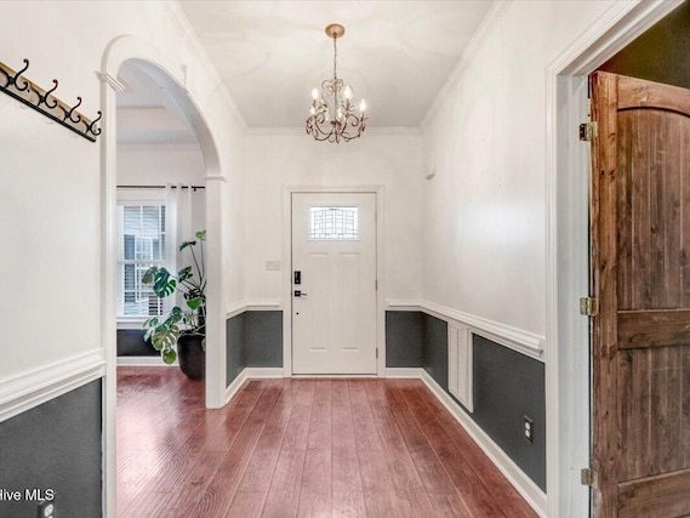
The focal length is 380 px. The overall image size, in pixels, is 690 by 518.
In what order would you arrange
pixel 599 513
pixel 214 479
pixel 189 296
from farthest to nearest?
pixel 189 296 > pixel 214 479 > pixel 599 513

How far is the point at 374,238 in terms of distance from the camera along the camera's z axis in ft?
14.0

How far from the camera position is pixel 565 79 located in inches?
70.4

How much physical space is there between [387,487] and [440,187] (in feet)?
8.30

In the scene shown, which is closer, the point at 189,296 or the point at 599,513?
the point at 599,513

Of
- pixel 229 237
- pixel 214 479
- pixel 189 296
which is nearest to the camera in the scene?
pixel 214 479

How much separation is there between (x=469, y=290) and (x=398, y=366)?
170cm

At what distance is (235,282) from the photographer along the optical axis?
378cm

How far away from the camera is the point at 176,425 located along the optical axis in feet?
9.58

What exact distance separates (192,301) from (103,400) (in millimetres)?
2496

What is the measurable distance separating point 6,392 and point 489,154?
2640mm

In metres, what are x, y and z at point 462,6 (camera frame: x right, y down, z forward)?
(0.71, -1.53, 2.34)

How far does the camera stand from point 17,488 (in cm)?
115

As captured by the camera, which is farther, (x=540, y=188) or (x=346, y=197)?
(x=346, y=197)

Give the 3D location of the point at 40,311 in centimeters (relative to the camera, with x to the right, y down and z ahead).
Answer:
(-102, 18, 124)

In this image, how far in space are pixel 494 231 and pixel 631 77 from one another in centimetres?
101

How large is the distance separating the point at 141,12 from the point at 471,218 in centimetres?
238

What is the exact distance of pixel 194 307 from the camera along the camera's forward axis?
13.1 feet

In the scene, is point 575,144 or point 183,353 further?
point 183,353

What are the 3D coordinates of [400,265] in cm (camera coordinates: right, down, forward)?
(62, 7, 426)

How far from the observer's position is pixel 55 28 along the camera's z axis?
130 cm

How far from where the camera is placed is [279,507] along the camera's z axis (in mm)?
1937

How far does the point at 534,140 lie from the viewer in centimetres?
197
